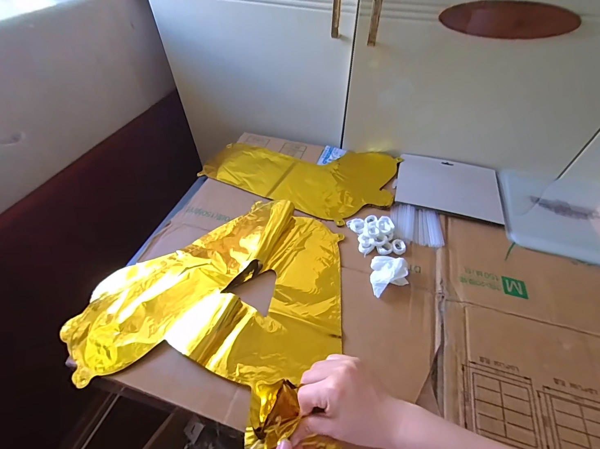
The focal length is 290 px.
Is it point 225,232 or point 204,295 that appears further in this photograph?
point 225,232

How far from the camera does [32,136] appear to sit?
627 millimetres

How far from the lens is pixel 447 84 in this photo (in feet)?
1.95

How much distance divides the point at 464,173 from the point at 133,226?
0.94 metres

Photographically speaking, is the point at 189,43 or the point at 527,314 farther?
the point at 189,43

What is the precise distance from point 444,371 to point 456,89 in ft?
1.75

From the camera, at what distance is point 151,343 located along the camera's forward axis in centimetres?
39.5

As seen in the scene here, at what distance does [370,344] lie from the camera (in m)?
0.40

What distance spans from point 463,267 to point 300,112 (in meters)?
0.53

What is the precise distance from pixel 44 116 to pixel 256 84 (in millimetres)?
480

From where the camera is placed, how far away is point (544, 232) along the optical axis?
1.785 ft

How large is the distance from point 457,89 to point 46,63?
2.840 feet

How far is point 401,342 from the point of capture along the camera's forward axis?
0.40 metres

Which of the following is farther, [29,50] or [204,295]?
[29,50]

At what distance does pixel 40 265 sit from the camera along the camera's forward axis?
0.73m

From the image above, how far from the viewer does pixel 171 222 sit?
54.7 centimetres

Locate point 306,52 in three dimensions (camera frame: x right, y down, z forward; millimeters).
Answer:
(15, -393, 668)

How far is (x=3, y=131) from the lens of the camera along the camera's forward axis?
0.57 m

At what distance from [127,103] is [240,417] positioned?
87.1cm

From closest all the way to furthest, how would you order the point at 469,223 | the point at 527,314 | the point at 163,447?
the point at 527,314 → the point at 469,223 → the point at 163,447

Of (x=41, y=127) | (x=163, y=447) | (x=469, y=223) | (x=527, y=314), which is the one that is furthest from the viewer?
(x=163, y=447)

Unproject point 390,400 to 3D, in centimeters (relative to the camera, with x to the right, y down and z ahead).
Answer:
(9.0, 17.6, 29.4)

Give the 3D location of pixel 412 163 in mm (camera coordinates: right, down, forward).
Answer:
(249, -135, 652)
